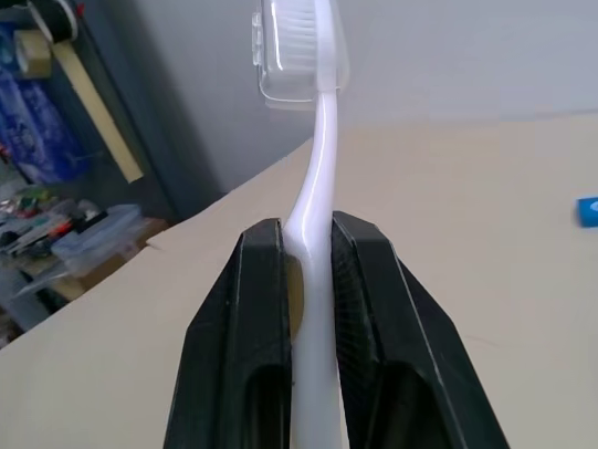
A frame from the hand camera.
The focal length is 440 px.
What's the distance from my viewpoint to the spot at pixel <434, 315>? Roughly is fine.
The distance from the camera to the spot at pixel <434, 315> is 3 inches.
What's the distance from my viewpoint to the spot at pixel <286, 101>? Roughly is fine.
The distance from the camera to the spot at pixel <286, 101> is 5 inches.
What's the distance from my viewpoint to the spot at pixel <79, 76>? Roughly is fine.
The distance from the camera to the spot at pixel <79, 76> is 38 inches.
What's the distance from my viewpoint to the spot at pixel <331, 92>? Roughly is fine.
The distance from the camera to the spot at pixel <331, 92> is 5 inches.
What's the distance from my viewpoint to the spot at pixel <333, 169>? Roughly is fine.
The distance from the camera to the spot at pixel <333, 169> is 4 inches.
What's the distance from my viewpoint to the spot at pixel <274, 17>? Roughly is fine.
The distance from the camera to the spot at pixel <274, 17> is 5 inches.
